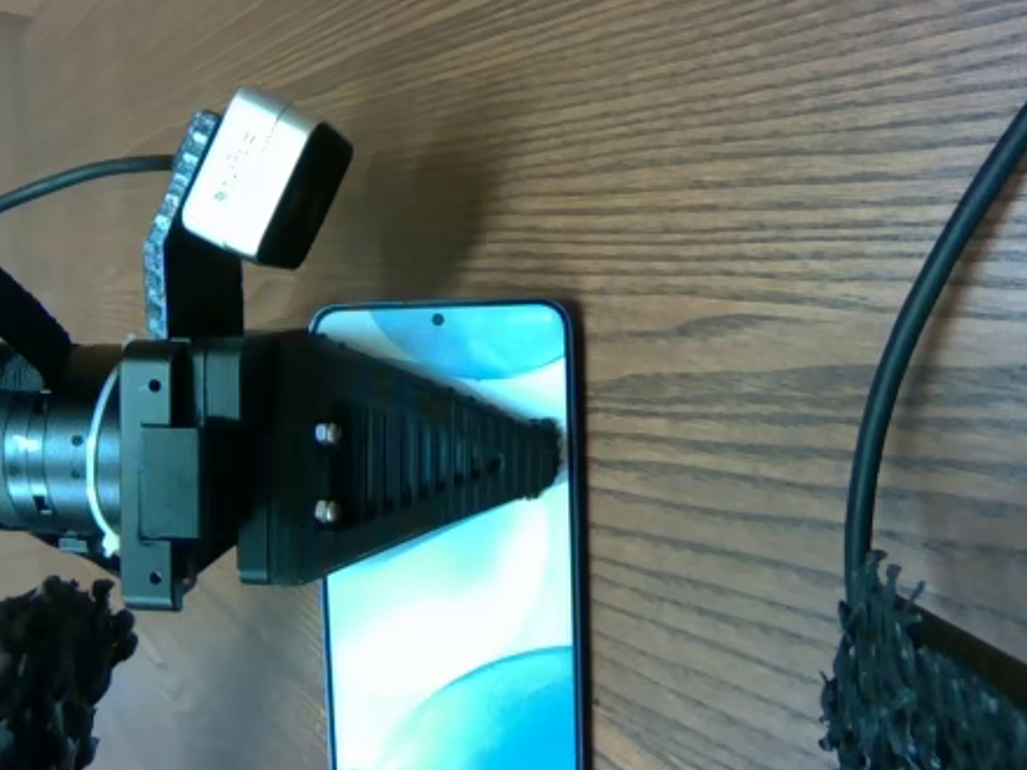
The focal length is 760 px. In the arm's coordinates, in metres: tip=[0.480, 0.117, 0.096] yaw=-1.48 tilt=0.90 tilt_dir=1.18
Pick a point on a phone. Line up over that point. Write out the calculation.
Phone: at (452, 612)
Where the gripper would land: (842, 490)
Error right in the picture ≈ -0.103 m
Error up in the picture ≈ -0.052 m
Picture right, in the arm's axes = (cos(yaw), sin(yaw)) = (cos(-1.48), sin(-1.48)) = (0.091, -0.996)
Picture up, in the arm's axes = (-sin(yaw), cos(yaw)) = (0.996, 0.091)
Move = error right · picture right + error up · picture up = -0.103 · (0.091, -0.996) + (-0.052) · (0.996, 0.091) = (-0.061, 0.098) m
Goal = tip + move = (0.480, 0.117) + (-0.061, 0.098) = (0.419, 0.215) m
Distance to move = √((-0.061)² + 0.098²) = 0.115 m
Lined up before moving (within 0.02 m)? 0.115 ≥ 0.02, so no
